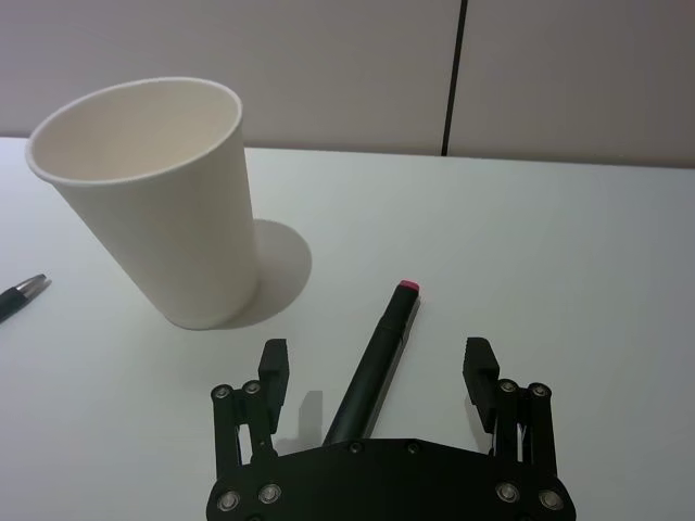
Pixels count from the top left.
The surface at x=255, y=128 sits 37 centimetres from the camera.
In this image, the depth of the surface at x=551, y=205 is roughly 31 centimetres.
The z-distance from the camera to the surface at x=327, y=338 is 24 centimetres.
The surface at x=307, y=354 lies at roughly 23 centimetres from the camera.
The Euclidean distance from the surface at x=255, y=128 to the surface at x=545, y=179 measures 25 centimetres.
From the viewpoint of this photo, the surface at x=384, y=227 is 30 centimetres away.
In this image, the depth of the surface at x=192, y=246 is roughly 19 centimetres.
Judging by eye, the surface at x=545, y=179 is 34 centimetres from the camera.
